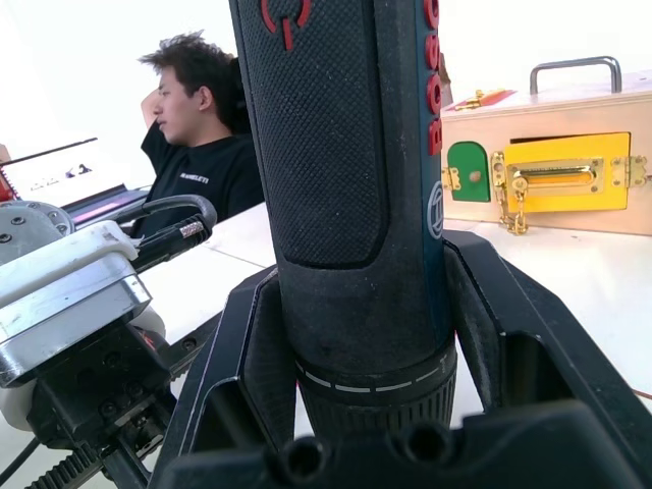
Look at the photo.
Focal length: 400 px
The distance from the camera to point (33,350) is 4.3 inches.
Point (524,282) lies at a distance from point (33,350) of about 4.9 inches.
The distance from the camera to point (216,355) is 2.6 inches.
By my estimate, point (13,370) is 4.2 inches from the camera.
Point (406,394) has a depth from the camera of 3.1 inches.
Taking depth into account, point (13,370) and point (327,222) are 4.0 inches apart.
